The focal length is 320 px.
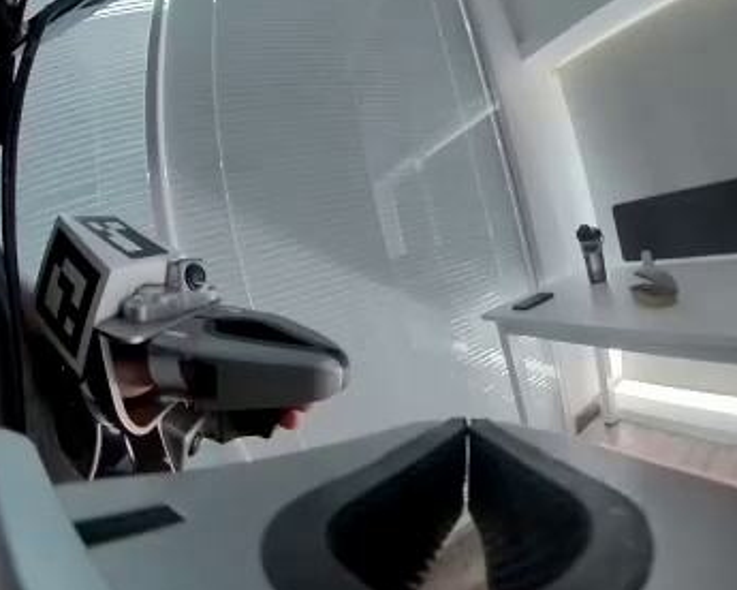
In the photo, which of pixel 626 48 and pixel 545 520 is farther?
pixel 626 48

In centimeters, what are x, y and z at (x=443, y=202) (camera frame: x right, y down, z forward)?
(25.2, -32.6, 107.7)

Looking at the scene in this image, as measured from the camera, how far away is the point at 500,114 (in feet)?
3.68

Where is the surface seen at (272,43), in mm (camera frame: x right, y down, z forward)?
(-363, -785, 894)

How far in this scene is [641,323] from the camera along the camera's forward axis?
0.53 metres

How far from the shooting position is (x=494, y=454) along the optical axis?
8.6 centimetres

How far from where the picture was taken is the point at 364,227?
100.2 centimetres

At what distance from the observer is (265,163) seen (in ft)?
3.00

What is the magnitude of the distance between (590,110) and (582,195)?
1.349 ft

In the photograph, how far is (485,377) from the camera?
3.729 feet

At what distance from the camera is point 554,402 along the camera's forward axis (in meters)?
1.25

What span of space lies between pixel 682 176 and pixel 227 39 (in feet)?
5.56

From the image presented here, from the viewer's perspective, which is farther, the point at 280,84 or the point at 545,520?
the point at 280,84

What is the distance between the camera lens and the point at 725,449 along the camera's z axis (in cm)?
71.8

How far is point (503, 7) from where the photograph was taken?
112.1 centimetres

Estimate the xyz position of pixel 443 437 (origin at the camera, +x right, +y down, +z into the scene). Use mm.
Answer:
(21, 44, 94)

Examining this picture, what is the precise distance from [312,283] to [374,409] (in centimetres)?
43.1

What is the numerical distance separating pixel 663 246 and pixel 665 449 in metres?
0.88

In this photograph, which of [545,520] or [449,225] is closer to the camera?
[545,520]

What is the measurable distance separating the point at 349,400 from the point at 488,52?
1.48 meters

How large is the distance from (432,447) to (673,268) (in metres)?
1.18
